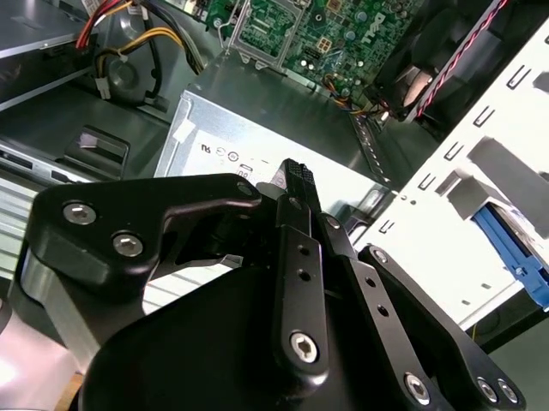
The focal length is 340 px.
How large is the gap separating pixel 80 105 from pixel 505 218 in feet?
1.378

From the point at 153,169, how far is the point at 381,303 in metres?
0.239

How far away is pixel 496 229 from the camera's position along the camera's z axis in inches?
13.08

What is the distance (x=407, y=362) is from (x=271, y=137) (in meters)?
0.154

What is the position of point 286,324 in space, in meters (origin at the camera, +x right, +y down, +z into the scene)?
(0.003, 0.023, 0.065)

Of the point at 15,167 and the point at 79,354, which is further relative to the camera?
the point at 15,167

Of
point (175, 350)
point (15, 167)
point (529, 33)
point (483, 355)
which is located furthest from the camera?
point (15, 167)

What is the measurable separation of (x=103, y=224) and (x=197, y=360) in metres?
0.035

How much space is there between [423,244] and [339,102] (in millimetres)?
236

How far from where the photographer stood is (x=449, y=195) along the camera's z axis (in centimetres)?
39.7

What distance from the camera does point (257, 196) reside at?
11.4 cm

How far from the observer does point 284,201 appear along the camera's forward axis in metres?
0.121

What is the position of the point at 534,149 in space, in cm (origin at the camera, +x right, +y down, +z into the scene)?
(27.6, -5.8, 35.4)

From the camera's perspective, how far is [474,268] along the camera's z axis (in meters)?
0.460

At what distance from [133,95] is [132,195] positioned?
295 mm

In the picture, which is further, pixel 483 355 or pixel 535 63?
pixel 535 63

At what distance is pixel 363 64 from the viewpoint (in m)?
0.298

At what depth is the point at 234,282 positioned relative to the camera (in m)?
0.082

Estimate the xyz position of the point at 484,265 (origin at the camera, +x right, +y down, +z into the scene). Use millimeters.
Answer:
(286, 83, 456)

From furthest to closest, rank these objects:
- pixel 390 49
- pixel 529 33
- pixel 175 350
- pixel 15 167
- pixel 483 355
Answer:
pixel 390 49 → pixel 15 167 → pixel 529 33 → pixel 483 355 → pixel 175 350

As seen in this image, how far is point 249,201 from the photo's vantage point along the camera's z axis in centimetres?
10.9

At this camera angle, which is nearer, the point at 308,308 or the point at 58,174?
the point at 308,308

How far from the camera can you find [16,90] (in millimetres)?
231
